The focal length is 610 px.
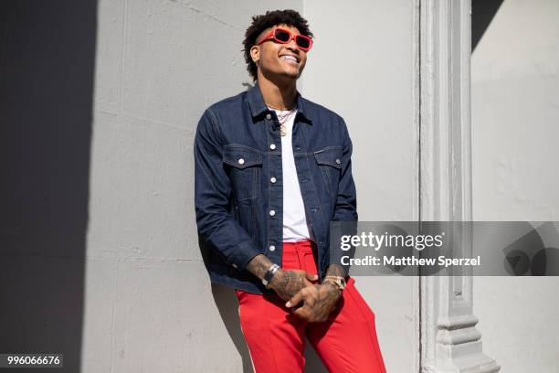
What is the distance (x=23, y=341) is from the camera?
2354 millimetres

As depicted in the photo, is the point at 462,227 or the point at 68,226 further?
the point at 462,227

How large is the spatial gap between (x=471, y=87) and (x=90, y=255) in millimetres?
3950

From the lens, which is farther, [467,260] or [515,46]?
[515,46]

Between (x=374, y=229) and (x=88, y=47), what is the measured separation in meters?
2.10

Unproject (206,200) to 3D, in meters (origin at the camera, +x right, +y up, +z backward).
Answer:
(-0.33, -0.06, -2.73)

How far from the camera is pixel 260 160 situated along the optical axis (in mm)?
2809

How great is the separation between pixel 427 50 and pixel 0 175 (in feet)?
9.07

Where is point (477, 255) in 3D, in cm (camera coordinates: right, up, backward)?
(170, -59, -523)

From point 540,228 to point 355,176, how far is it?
1.99 m

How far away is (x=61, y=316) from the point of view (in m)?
2.47

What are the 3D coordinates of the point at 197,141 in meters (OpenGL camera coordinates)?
(-0.39, 0.21, -2.89)

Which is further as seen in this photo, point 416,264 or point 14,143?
point 416,264

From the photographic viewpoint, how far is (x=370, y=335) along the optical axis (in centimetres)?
267

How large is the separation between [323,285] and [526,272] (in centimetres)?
311

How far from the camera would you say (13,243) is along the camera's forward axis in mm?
2357

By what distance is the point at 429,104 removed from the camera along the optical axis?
155 inches

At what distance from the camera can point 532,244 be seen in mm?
5035

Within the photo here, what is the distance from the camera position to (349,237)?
2924mm

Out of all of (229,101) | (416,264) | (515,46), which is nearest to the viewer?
(229,101)

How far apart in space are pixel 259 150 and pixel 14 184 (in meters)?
1.06

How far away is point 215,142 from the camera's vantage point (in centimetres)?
283

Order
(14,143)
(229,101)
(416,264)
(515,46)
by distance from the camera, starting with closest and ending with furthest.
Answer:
(14,143)
(229,101)
(416,264)
(515,46)
